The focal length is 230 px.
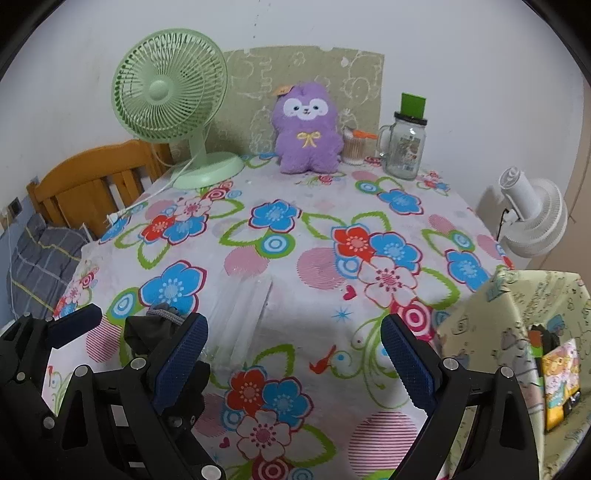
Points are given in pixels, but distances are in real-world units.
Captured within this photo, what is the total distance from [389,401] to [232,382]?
0.13m

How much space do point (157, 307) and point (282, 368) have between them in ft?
0.39

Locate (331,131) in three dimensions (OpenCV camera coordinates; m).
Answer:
(0.075, -0.243, 0.404)

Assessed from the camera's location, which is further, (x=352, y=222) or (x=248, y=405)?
(x=352, y=222)

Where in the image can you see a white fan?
[536,218]

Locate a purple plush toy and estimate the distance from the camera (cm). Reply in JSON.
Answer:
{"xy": [307, 129], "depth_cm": 39.0}

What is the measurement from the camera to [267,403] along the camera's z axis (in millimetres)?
147

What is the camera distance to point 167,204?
14.54 inches

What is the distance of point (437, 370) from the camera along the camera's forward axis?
62 millimetres

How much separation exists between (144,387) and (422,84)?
682mm

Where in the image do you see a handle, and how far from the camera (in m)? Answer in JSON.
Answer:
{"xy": [380, 147], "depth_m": 0.489}

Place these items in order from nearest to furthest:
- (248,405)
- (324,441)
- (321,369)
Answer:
(324,441) → (248,405) → (321,369)

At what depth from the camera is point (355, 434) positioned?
12.4 centimetres

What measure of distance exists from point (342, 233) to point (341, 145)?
0.782ft

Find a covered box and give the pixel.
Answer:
(517, 332)

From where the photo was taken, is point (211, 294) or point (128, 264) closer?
point (211, 294)

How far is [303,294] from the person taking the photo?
0.22 m

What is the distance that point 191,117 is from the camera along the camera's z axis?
0.986ft

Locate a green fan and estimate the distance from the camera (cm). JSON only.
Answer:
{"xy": [174, 99], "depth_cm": 25.9}

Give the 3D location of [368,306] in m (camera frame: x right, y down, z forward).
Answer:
(0.073, 0.052, 0.211)

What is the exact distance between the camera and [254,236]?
0.963ft

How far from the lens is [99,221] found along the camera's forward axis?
2.084ft
